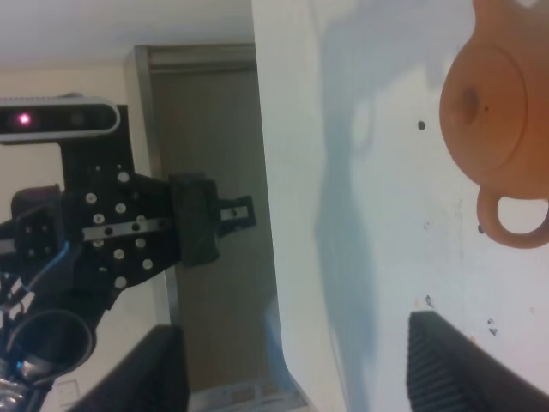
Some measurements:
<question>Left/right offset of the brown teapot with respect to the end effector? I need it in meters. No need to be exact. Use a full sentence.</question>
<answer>Relative to the jaws, the side-to-side position of the brown teapot is 0.10 meters right.</answer>
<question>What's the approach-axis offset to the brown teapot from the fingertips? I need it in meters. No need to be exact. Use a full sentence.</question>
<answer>The fingertips would come level with the brown teapot after a forward move of 0.14 meters.</answer>
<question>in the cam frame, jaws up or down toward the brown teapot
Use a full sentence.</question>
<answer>As shown by the wrist cam, the gripper reaches the brown teapot in aim by moving up.</answer>
